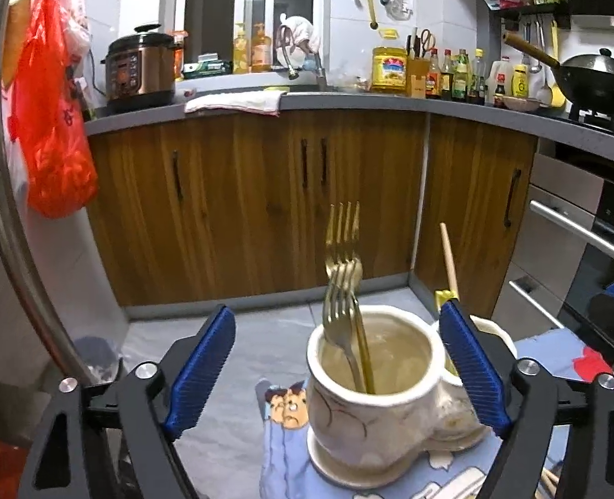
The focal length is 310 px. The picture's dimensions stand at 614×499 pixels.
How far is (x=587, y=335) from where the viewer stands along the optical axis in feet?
1.397

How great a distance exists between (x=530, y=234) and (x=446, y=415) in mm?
599

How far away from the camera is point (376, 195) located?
104.3 cm

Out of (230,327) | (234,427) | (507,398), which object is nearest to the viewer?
(507,398)

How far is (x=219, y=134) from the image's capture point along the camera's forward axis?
2.780 feet

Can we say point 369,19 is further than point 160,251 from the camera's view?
Yes

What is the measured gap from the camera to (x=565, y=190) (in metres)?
0.462

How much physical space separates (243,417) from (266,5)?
1775mm

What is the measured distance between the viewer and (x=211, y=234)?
0.998m

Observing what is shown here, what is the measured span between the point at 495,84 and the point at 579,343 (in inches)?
45.62

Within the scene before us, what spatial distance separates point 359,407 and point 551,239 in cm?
63.1

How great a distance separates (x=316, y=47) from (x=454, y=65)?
24.04 inches

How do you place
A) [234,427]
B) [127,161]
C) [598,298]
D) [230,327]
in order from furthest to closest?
[127,161], [234,427], [598,298], [230,327]

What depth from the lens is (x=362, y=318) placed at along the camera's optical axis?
0.210 m

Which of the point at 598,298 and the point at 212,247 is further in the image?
the point at 212,247

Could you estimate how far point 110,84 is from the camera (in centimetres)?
76.2

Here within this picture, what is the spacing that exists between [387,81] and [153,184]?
1.049m

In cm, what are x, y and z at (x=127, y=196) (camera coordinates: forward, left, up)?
(87.3, 59.3, 15.9)

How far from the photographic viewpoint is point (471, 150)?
2.459ft

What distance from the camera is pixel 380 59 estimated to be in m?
1.150

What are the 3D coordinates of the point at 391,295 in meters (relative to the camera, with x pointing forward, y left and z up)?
(1.260, -0.354, -0.198)

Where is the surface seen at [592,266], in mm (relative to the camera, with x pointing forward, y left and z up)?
(411, -559, -49)

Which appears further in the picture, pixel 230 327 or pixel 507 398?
pixel 230 327
